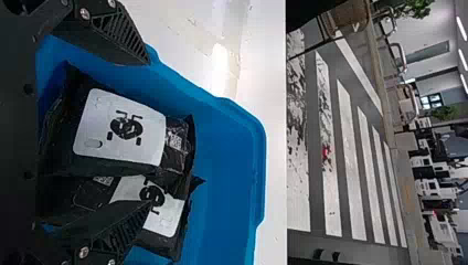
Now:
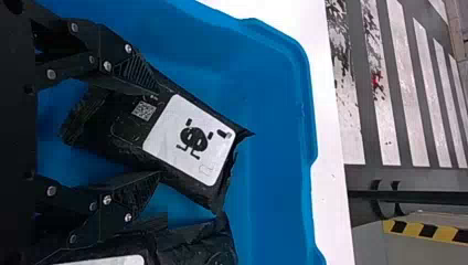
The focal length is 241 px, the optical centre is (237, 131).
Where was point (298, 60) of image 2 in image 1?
[257, 134]
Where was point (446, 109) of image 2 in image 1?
[381, 188]
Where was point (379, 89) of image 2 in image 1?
[327, 162]
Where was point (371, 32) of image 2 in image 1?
[324, 111]
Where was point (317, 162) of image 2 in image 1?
[262, 225]
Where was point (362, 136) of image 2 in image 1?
[309, 203]
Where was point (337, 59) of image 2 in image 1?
[294, 128]
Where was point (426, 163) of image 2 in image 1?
[364, 238]
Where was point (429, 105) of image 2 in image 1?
[368, 182]
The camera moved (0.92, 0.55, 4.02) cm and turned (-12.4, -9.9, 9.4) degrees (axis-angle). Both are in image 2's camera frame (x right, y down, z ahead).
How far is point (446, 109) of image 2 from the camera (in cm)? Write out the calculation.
In image 1: (381, 188)
Lens distortion: small
Without the rotation = (381, 188) rotated by (12.4, 9.9, -9.4) degrees = (445, 108)
Disparity in x = 445 - 446 = -1 px, too small to triangulate
Depth: about 365.7 cm
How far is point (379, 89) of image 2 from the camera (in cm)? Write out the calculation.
In image 1: (327, 162)
Lens distortion: small
Without the rotation = (327, 162) rotated by (12.4, 9.9, -9.4) degrees = (378, 90)
Disparity in x = 378 - 379 = -1 px, too small to triangulate
Depth: about 233.7 cm
